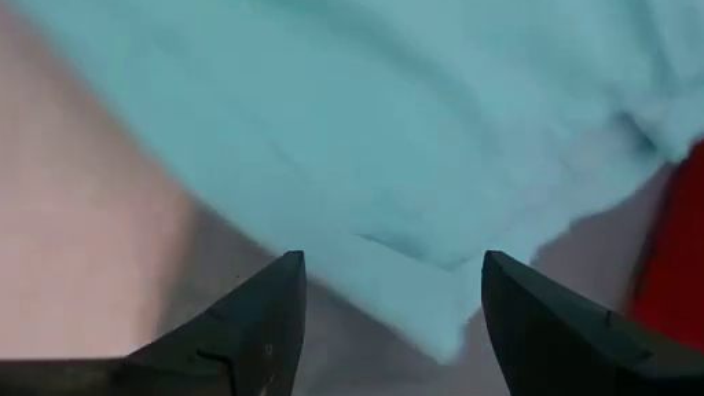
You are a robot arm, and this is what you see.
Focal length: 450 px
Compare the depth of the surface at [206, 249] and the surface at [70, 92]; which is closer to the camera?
the surface at [70, 92]

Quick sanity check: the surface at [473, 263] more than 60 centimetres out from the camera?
no

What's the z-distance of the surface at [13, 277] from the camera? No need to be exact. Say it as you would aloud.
eighteen centimetres

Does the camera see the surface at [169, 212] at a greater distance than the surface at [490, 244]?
no

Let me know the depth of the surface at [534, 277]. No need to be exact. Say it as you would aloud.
nine centimetres

